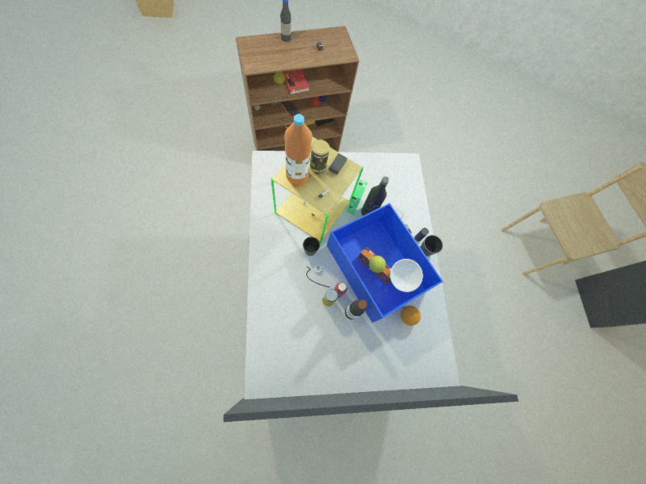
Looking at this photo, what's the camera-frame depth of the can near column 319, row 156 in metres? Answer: 1.14m.
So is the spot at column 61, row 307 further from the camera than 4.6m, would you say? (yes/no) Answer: No.
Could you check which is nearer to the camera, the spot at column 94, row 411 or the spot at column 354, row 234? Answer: The spot at column 354, row 234.
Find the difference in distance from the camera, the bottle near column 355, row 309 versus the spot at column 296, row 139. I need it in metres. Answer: 0.22m.
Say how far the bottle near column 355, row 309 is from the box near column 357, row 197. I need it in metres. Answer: 0.49m.
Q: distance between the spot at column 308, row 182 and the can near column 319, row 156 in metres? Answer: 0.12m.
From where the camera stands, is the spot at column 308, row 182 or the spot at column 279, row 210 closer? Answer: The spot at column 308, row 182.
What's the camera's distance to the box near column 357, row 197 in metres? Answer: 1.38m.
